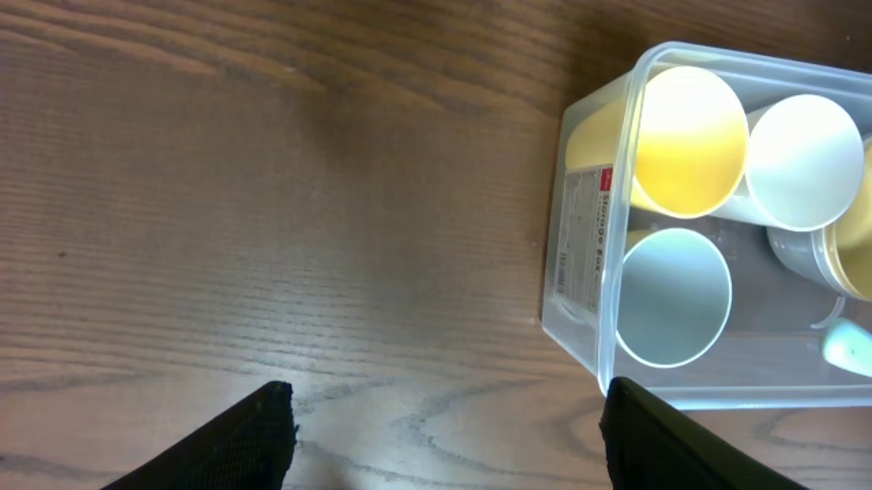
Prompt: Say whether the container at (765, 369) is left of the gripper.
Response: no

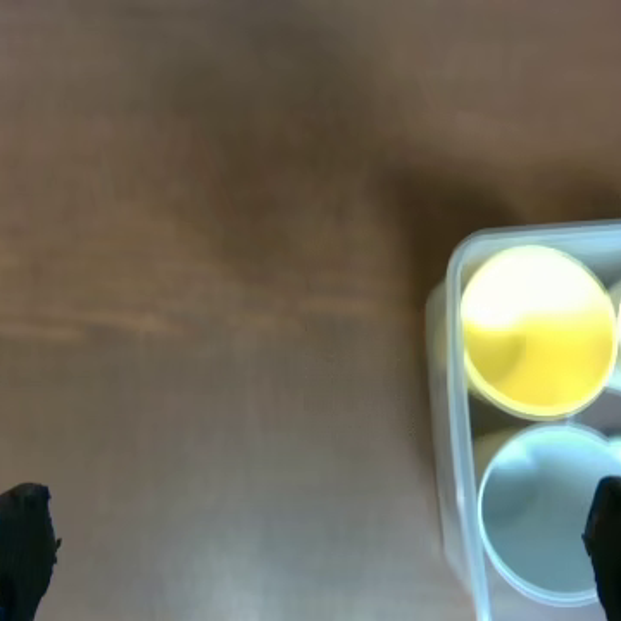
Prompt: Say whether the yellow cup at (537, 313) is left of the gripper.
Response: no

